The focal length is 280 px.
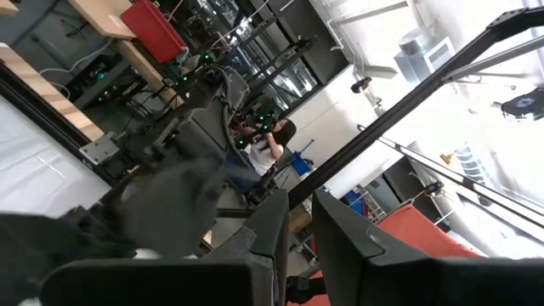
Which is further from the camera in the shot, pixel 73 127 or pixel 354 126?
pixel 354 126

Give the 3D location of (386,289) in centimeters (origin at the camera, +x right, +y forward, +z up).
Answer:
(2.0, 4.9, -2.4)

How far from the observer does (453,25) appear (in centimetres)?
278.7

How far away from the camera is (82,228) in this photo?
0.228m

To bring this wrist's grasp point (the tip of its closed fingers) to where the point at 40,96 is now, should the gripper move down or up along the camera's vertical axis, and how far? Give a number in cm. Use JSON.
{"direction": "up", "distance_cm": 15.9}

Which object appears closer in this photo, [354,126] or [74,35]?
[74,35]

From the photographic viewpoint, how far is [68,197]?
0.534 meters

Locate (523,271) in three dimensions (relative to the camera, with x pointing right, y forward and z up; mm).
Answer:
(32, 35, -15)

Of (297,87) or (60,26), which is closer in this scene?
(60,26)

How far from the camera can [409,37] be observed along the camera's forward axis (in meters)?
2.979

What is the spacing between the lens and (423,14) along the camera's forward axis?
2990 mm

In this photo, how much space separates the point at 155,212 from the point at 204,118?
163 millimetres

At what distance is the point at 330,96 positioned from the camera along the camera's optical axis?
200.52 inches

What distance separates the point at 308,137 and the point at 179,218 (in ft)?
16.475

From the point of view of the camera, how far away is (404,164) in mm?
5161

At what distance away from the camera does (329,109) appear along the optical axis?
16.810 ft

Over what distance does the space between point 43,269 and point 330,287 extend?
0.192 metres

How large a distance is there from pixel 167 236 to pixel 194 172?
0.054 m

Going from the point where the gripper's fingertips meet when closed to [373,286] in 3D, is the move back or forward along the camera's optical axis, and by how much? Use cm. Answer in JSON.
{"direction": "back", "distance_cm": 5.5}

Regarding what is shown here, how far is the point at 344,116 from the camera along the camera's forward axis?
515.4 centimetres

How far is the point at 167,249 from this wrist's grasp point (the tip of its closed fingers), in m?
0.137

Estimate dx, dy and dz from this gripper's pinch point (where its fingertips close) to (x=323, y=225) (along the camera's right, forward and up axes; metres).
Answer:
(0.005, -0.023, -0.003)

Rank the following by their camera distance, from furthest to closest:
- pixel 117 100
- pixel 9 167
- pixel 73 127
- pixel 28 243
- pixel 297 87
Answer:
pixel 297 87
pixel 117 100
pixel 73 127
pixel 9 167
pixel 28 243

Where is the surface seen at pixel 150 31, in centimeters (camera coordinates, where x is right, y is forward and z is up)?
(-85.4, 187.1, 85.6)

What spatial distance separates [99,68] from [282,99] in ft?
10.860

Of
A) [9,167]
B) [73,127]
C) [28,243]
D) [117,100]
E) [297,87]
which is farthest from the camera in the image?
[297,87]

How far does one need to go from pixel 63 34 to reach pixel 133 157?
114.36 inches
